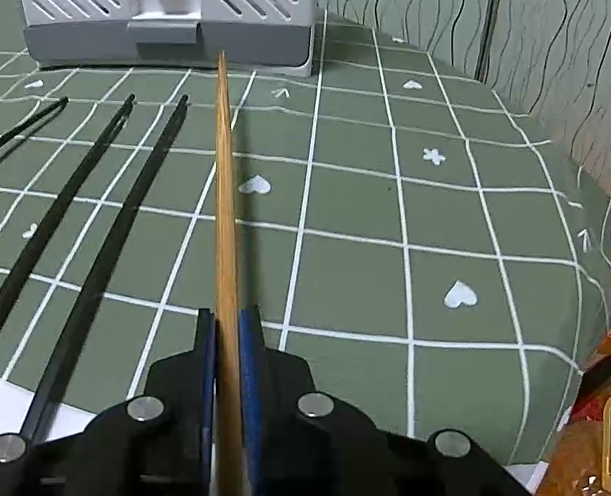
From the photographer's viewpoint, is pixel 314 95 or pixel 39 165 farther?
pixel 314 95

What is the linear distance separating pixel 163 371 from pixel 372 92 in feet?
0.87

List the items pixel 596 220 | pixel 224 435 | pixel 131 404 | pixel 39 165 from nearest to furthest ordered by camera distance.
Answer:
1. pixel 131 404
2. pixel 224 435
3. pixel 39 165
4. pixel 596 220

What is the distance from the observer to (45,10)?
10.65 inches

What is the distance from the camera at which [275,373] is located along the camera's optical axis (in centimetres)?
9.6

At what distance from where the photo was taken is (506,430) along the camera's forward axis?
0.14 meters

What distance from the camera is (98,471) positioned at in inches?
2.34

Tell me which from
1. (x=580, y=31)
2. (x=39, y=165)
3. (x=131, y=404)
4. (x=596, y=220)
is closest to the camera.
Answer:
(x=131, y=404)

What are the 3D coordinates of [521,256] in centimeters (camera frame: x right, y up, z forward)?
(10.7, -0.6, 19.9)

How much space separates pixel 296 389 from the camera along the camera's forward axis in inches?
3.61

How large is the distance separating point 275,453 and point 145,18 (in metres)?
0.31

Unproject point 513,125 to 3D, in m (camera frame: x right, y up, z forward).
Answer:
(0.153, 0.083, 0.286)

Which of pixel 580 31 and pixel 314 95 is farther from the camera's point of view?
pixel 580 31

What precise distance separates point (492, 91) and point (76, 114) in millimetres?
318

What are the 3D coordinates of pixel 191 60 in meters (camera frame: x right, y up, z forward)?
(-0.081, 0.139, 0.298)

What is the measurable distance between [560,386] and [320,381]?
0.364 feet

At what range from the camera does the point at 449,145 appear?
0.854ft

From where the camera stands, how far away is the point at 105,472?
5.9 centimetres

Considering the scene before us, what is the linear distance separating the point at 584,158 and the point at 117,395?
705 millimetres

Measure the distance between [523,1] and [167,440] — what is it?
2.063ft

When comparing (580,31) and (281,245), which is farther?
(580,31)

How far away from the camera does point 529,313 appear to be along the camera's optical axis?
0.18m

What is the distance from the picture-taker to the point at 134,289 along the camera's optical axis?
16.7cm
